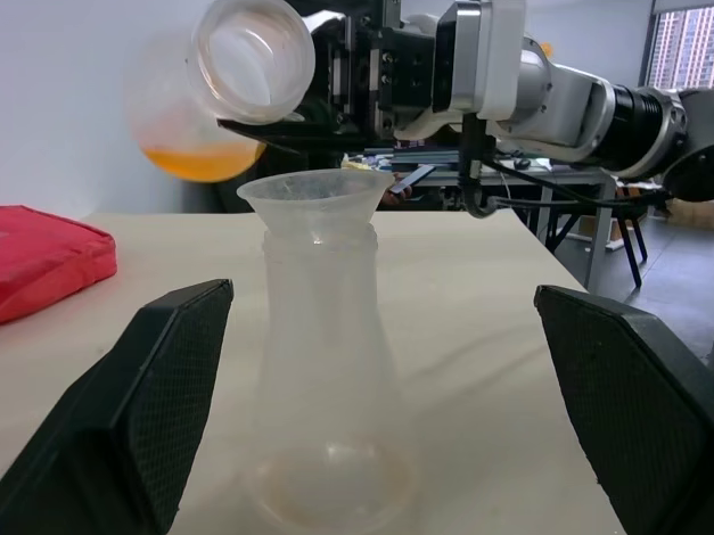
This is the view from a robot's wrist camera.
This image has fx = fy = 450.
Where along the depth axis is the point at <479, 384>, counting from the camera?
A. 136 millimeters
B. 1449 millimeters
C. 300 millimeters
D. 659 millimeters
C
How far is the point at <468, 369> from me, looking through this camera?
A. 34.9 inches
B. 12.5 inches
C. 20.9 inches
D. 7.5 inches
B
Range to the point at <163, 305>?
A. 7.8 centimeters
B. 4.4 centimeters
A
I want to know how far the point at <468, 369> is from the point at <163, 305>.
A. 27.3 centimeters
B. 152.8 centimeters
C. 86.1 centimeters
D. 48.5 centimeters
A
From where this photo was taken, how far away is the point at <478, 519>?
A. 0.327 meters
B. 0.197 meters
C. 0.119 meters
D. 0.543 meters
B
